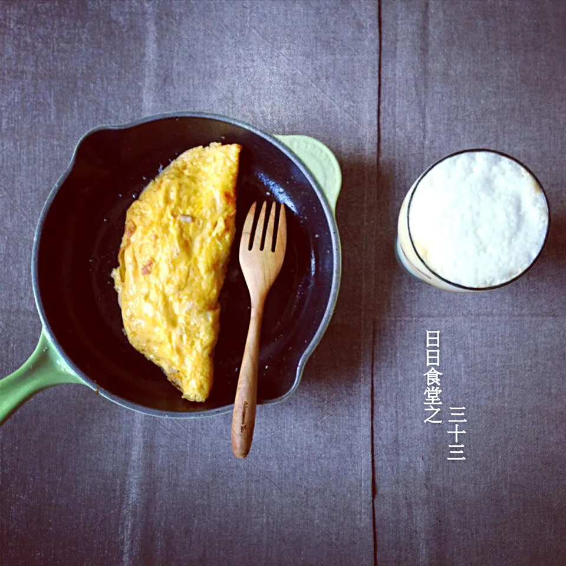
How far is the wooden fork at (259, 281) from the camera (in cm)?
42.0
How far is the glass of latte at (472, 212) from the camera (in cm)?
38.8
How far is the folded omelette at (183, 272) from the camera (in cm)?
41.8
